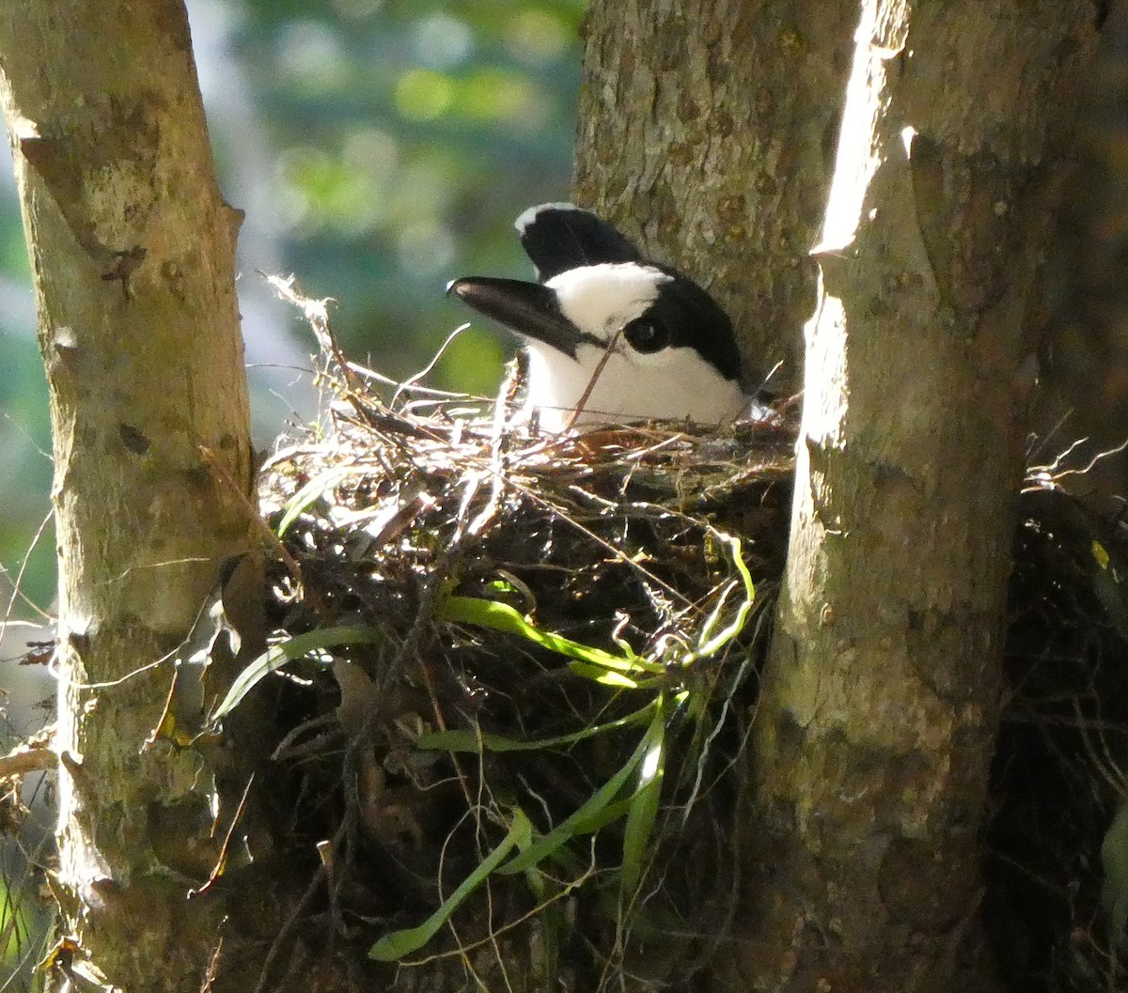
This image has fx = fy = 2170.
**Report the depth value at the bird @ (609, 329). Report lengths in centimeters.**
Around 51.3 centimeters.

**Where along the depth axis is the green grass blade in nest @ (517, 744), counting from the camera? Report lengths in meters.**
0.397 meters or so.

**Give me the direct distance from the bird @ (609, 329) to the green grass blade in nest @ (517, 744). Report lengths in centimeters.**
~14.5 centimeters

